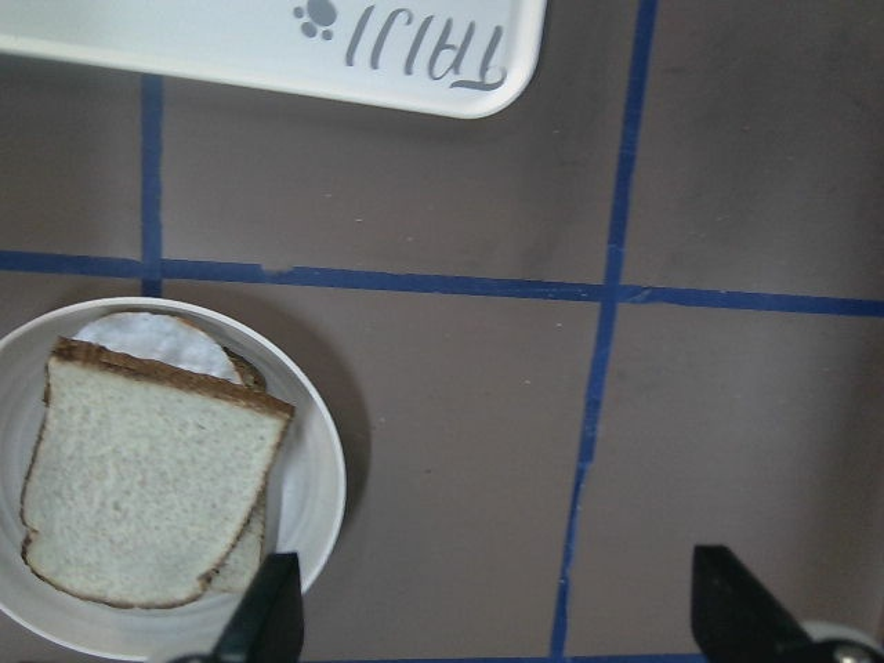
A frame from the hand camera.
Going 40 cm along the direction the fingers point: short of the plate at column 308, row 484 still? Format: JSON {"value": false}
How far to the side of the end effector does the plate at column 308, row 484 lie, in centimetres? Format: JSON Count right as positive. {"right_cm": -8.7}
